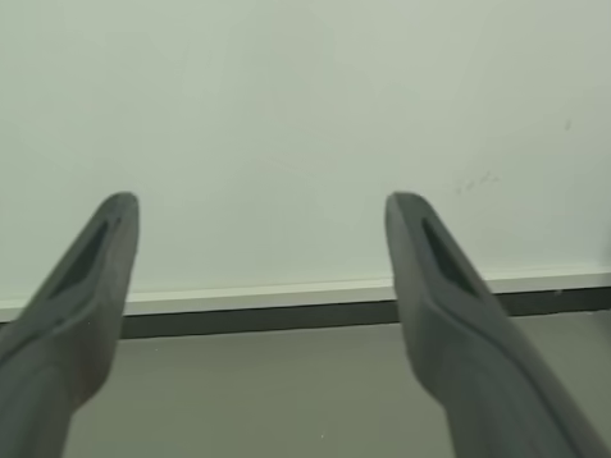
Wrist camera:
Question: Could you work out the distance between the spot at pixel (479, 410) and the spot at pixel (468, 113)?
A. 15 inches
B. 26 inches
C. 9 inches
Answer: B. 26 inches

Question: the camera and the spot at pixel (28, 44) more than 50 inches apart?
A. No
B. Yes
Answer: A. No

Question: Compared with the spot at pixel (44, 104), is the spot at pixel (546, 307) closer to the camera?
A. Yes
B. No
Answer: B. No

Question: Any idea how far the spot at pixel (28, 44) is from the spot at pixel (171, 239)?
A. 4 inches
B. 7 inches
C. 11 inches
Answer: C. 11 inches

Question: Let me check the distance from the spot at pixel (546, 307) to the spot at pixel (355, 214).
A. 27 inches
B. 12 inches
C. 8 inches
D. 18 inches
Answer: B. 12 inches

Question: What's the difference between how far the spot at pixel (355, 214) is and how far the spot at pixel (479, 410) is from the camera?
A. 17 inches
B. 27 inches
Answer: B. 27 inches

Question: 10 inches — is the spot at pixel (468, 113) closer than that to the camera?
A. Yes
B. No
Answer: B. No

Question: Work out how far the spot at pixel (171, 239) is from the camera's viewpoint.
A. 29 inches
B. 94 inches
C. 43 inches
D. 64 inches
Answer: A. 29 inches

